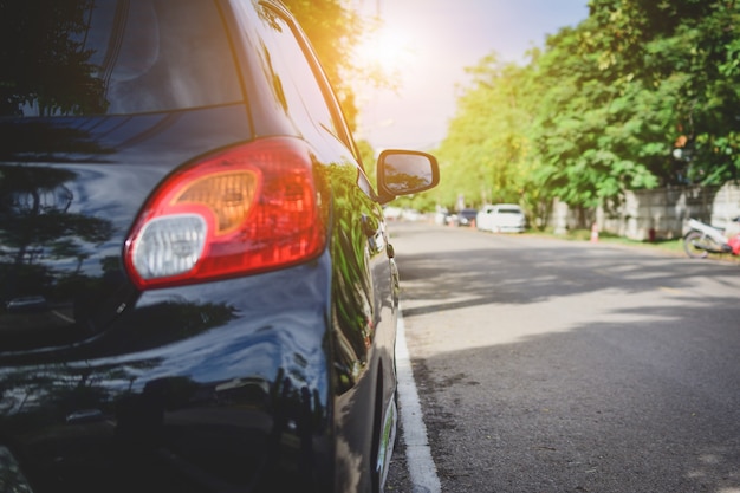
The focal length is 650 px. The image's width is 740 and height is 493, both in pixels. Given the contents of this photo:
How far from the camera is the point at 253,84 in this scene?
1.38 metres

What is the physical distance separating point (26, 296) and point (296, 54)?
132 centimetres

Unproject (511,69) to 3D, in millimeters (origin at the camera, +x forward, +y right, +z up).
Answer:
(52031, 11355, 14254)

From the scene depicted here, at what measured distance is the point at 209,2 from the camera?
146cm

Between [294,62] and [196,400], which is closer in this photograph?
[196,400]

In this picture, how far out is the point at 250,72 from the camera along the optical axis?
139 cm

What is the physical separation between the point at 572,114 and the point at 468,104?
28686mm

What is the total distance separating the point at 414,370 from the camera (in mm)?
5258

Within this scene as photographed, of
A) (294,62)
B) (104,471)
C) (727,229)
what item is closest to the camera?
(104,471)

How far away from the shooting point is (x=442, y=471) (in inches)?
123

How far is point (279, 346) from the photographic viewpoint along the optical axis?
3.85ft

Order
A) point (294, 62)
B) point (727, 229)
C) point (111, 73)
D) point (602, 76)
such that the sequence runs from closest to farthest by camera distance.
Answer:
point (111, 73) < point (294, 62) < point (727, 229) < point (602, 76)

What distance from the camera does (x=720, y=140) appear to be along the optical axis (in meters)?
19.8

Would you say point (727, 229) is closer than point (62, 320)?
No

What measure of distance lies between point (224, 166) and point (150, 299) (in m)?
0.29

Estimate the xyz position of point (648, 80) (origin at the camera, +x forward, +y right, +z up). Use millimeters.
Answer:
(18031, 7755, 4610)

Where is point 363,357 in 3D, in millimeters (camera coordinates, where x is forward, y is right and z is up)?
(1461, -15, -251)

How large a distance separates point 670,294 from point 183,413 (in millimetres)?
9575

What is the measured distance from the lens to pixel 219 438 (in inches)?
44.2

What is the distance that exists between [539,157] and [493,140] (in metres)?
9.89

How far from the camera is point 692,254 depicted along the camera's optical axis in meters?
17.0

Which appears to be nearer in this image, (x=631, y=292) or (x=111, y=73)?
(x=111, y=73)

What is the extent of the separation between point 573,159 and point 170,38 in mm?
27263
